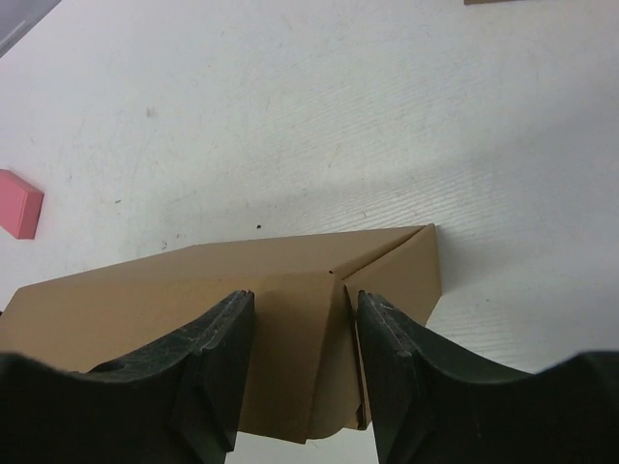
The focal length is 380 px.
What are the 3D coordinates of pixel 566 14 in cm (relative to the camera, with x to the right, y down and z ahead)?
(18.7, -15.6, 27.2)

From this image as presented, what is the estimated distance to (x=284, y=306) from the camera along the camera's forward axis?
0.457 feet

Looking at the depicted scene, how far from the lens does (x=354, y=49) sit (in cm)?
35.3

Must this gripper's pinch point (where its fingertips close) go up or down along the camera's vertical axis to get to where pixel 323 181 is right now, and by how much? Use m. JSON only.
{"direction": "up", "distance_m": 0.066}

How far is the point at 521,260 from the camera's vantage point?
0.28 metres

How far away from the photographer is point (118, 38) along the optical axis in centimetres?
52.7

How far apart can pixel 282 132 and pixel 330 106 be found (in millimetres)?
57

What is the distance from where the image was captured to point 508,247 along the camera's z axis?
28.7cm

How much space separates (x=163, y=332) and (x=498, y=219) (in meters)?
0.25

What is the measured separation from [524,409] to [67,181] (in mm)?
675

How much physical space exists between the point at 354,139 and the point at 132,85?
34.1 centimetres

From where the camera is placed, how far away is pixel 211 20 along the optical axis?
44.2cm

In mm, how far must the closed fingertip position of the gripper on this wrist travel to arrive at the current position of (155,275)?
96

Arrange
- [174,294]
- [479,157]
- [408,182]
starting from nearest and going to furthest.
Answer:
[174,294]
[479,157]
[408,182]

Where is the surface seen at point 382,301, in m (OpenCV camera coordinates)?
(0.024, 0.023, 0.123)

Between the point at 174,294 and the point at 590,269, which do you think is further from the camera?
the point at 590,269

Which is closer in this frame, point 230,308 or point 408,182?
point 230,308

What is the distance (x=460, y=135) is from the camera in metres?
0.30

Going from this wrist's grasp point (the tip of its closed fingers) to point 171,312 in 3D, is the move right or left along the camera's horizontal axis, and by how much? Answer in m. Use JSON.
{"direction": "left", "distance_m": 0.058}

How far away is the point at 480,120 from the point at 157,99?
1.266 feet

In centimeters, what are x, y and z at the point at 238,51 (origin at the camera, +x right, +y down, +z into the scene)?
(-7.7, -19.9, 42.0)

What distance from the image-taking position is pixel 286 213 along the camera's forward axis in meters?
0.39

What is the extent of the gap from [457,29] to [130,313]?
1.043 feet

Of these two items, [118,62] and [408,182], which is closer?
[408,182]

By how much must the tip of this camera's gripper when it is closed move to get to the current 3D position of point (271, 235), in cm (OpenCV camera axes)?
(-3.4, -1.4, 24.4)

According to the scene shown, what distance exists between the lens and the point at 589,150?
10.37 inches

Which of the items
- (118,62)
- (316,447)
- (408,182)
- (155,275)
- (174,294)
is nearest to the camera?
(174,294)
